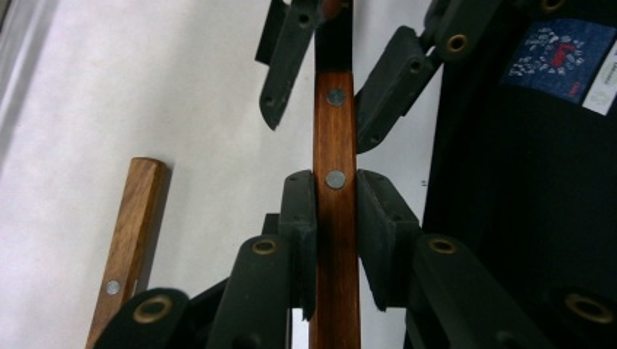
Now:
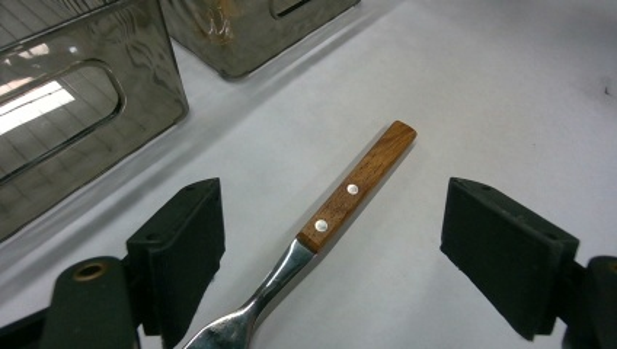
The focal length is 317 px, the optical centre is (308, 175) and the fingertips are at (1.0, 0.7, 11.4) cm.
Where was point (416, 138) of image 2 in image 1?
[168, 164]
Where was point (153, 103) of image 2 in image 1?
out of view
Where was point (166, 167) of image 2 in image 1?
out of view
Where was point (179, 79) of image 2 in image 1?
out of view
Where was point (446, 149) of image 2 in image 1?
[209, 148]
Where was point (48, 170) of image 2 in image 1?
out of view
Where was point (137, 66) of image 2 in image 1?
out of view
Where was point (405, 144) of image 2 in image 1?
[150, 188]
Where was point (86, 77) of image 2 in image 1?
out of view
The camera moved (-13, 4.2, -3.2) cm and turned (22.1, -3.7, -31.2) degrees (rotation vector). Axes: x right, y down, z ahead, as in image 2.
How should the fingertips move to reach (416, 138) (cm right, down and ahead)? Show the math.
Match in image 1: (168, 164)
Lens distortion: small
Without the rotation = (168, 164) rotated by (-22.1, 3.7, 31.2) degrees = (182, 216)
Shift in x = 182 - 416 = -234 px
Pixels from centre = 182 - 308 = -126 px
Depth = (focal length * move right - pixels from centre * move ahead) / shift = (317 * (-13) - (-126) * (-3.2)) / (-234) = (-4121 - 403.2) / (-234) = -4524.2 / (-234) = 19.3 cm
Right of the camera = (x - centre x) * depth / focal length = (416 - 308) * 19.3 / 317 = 6.6 cm
Down from the camera = (y - centre y) * depth / focal length = (138 - 175) * 19.3 / 317 = -2.3 cm
Offset = (right, down, depth) - fingertips = (6.6, -2.3, 19.3) - (1.0, 0.7, 11.4) = (5.6, -3.0, 7.9) cm
Would the fingertips close on that exact spot? no
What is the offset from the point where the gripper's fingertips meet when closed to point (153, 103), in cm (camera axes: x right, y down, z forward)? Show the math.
Match in image 1: out of view, so can't triangulate
Depth: about 15.8 cm
Right of the camera = (x - centre x) * depth / focal length = (153 - 308) * 15.8 / 317 = -7.7 cm
Down from the camera = (y - centre y) * depth / focal length = (103 - 175) * 15.8 / 317 = -3.6 cm
Offset = (right, down, depth) - fingertips = (-7.7, -3.6, 15.8) - (1.0, 0.7, 11.4) = (-8.7, -4.3, 4.4) cm
Would the fingertips close on that exact spot? no
